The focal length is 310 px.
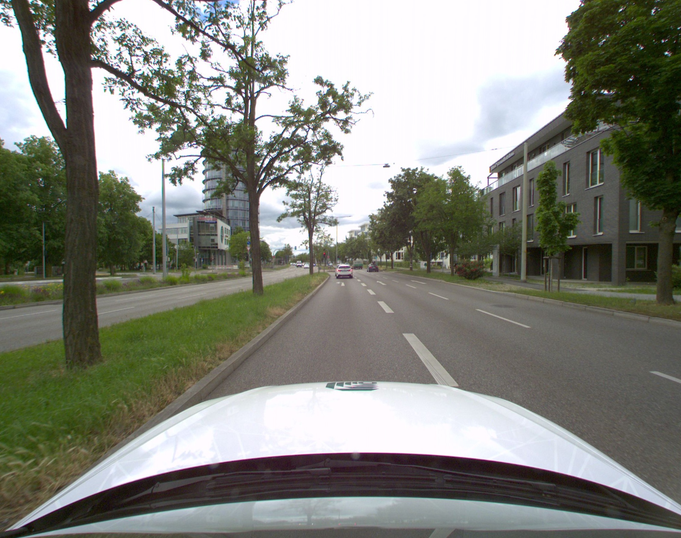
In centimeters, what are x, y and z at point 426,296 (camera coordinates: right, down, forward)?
(408, 126, 1467)

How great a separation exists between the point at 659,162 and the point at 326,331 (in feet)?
35.0

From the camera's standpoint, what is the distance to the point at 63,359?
15.4 feet

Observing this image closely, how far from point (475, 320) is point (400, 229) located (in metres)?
25.9

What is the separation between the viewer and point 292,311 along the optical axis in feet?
31.1

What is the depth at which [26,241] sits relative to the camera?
31169mm

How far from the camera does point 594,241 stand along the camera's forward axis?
72.0 feet

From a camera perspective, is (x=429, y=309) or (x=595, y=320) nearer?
(x=595, y=320)

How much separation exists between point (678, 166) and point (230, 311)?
13629 mm

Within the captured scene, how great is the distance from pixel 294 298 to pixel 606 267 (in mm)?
24468

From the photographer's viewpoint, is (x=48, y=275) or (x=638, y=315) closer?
(x=638, y=315)

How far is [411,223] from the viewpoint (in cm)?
3220

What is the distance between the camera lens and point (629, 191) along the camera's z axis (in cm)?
921

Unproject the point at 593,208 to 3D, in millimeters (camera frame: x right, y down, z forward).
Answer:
(18261, -4280, 22040)

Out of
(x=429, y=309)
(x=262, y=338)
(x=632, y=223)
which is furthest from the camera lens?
(x=632, y=223)

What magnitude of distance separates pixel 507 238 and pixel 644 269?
9655mm

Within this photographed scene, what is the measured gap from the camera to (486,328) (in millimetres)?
7202

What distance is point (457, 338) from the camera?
631 centimetres

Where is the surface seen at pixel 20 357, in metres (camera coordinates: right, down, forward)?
(-4.99, 1.36, 5.01)

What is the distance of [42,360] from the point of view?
4598 mm

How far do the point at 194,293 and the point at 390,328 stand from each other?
16235 mm

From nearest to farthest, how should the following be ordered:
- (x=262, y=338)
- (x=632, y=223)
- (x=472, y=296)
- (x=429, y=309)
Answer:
1. (x=262, y=338)
2. (x=429, y=309)
3. (x=472, y=296)
4. (x=632, y=223)

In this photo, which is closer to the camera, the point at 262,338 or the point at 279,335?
the point at 262,338
